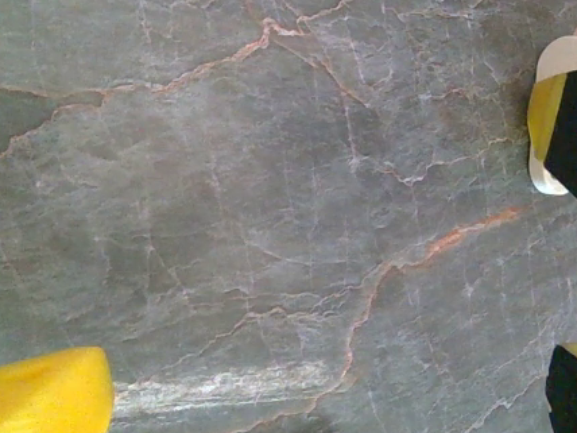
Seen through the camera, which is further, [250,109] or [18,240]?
[250,109]

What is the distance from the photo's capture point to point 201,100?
15.5cm

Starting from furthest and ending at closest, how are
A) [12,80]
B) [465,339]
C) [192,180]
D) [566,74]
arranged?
[465,339] > [566,74] > [192,180] > [12,80]

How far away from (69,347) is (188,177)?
0.06 meters

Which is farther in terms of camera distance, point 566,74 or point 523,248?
point 523,248

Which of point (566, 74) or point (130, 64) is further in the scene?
point (566, 74)

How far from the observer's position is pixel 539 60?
8.55 inches

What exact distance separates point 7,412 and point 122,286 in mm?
80

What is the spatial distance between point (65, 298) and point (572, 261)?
0.22 m

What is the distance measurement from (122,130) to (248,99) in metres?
0.04

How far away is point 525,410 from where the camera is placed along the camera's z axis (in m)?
0.24

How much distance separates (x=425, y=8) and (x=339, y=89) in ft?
0.16

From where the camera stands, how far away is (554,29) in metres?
0.22

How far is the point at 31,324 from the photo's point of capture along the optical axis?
0.14 metres

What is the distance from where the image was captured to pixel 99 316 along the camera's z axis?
0.15 meters

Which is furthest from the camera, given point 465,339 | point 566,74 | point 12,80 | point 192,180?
point 465,339

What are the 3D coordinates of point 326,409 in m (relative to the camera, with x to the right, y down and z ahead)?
(0.014, 0.067, 0.191)

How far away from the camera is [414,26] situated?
0.19 m

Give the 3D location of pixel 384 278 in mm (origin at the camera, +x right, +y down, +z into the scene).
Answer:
(36, 23, 196)

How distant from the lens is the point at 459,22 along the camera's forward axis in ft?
0.65

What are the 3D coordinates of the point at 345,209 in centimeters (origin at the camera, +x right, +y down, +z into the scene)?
(2.0, -0.2, 18.4)

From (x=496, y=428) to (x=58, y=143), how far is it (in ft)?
0.70

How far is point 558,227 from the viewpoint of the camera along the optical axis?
240mm
